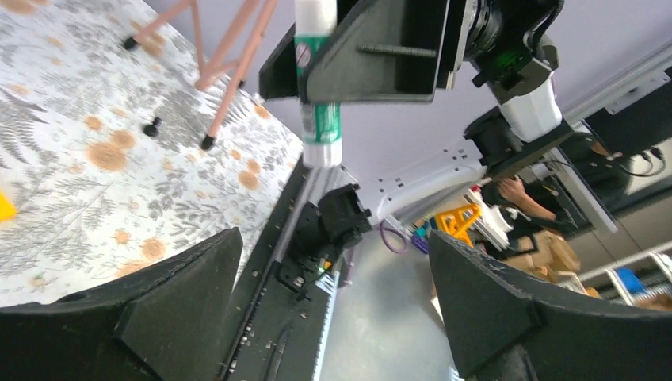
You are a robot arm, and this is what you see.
Prompt: How far is the surface at x=150, y=117 located from the surface at x=411, y=63?
Response: 494 mm

Prompt: I want to know how far the surface at x=644, y=356 is from the camera.
Response: 49 mm

Prompt: What's the distance from my viewpoint to the surface at x=299, y=64?
Response: 147 mm

Prompt: Tell me the distance from the camera to the surface at x=463, y=72.
Response: 707 mm

Prompt: Check whether the distance from the camera to the surface at x=411, y=63 is below 130 mm.
Response: No

Prompt: Depth reading at the surface at x=387, y=67?
Response: 164 mm

Prompt: Which is nearer in depth, the surface at x=117, y=167 or the surface at x=150, y=117?
Response: The surface at x=117, y=167

